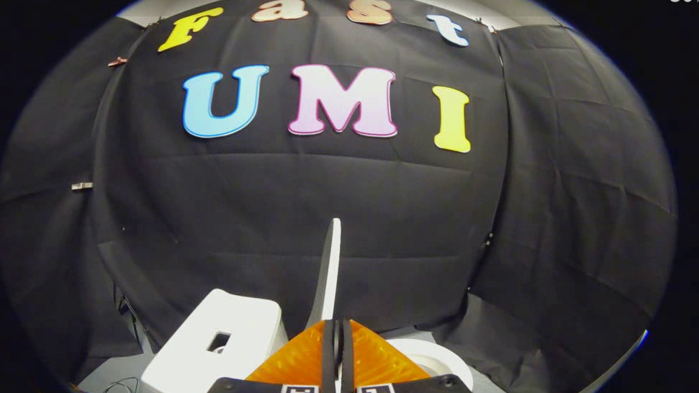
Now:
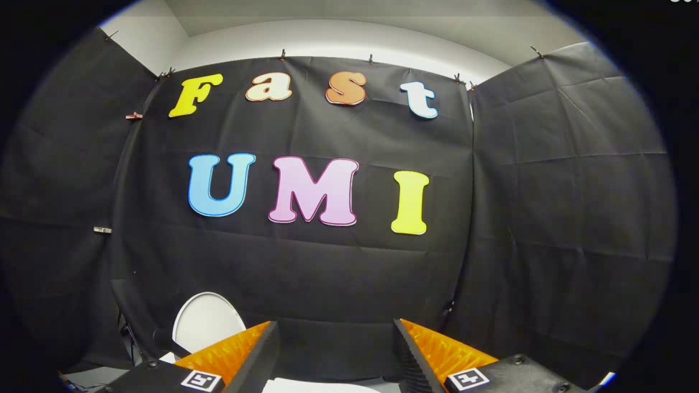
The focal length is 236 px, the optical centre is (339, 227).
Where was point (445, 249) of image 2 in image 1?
[487, 172]
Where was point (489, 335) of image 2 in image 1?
[533, 273]
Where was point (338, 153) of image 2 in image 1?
[369, 63]
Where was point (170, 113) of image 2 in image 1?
[160, 48]
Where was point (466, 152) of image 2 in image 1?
[500, 82]
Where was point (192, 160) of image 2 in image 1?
[187, 82]
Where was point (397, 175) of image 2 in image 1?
[435, 89]
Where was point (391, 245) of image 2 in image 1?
[435, 161]
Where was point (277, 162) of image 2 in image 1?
[297, 70]
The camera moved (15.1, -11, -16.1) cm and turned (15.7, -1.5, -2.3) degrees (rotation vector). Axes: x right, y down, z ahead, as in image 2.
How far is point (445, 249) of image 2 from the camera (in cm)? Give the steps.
Match in image 1: (487, 172)
Lens distortion: too large to triangulate
Depth: about 97.7 cm
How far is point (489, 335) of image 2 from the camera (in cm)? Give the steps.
Match in image 1: (533, 273)
Lens distortion: too large to triangulate
Depth: about 75.6 cm
